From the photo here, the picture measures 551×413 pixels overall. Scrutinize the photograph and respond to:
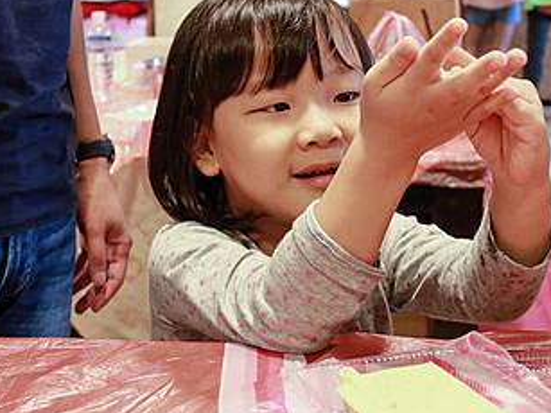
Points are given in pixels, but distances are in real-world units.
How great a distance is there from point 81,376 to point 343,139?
16.2 inches

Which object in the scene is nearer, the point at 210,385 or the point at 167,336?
the point at 210,385

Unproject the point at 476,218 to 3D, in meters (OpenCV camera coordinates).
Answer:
(0.40, 0.02, 2.19)

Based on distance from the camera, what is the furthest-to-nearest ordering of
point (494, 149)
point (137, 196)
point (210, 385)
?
point (137, 196)
point (494, 149)
point (210, 385)

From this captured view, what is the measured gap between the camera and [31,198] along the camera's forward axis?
115 cm

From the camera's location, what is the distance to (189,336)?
1066 mm

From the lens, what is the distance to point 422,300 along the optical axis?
1167 mm

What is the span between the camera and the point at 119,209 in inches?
54.7

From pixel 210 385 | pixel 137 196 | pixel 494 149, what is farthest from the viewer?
pixel 137 196

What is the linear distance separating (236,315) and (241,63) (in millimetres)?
319

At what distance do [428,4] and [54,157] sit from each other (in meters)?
2.48

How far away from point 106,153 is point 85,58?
120 millimetres

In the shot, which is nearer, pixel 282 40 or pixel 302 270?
pixel 302 270

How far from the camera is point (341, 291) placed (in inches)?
34.4

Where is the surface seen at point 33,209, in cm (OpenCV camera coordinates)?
(-25, 0, 116)

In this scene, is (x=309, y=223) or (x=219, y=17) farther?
(x=219, y=17)

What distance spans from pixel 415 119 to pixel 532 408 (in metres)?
0.23

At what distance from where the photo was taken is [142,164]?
199 cm

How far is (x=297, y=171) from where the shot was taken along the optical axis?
3.64ft

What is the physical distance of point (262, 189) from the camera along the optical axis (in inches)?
44.4

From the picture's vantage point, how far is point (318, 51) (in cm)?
113

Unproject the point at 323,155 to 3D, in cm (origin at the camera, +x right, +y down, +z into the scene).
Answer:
(5, -5, 110)

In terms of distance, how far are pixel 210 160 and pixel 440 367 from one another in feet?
1.62
